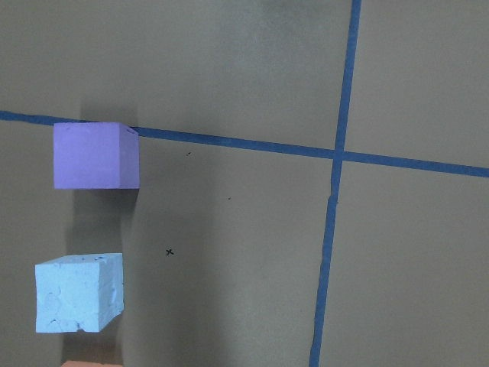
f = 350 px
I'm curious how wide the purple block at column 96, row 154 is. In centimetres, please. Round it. Roughly 8 centimetres
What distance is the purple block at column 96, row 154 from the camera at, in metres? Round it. Roughly 0.32 metres
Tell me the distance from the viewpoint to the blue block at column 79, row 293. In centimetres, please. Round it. Roughly 31 centimetres
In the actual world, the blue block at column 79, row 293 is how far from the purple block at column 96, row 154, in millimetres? Roughly 124 millimetres
